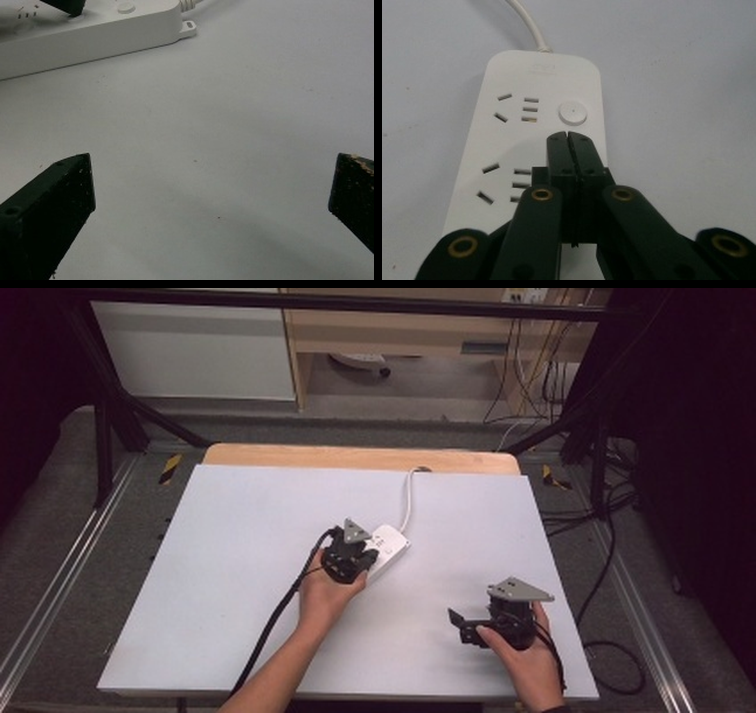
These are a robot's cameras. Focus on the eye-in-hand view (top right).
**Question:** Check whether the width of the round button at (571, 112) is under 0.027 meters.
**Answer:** Yes

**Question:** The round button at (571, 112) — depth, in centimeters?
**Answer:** 13.1 centimeters

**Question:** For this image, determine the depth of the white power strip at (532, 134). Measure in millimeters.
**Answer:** 124 millimeters

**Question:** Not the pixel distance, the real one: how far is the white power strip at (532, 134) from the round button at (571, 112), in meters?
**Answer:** 0.024 meters

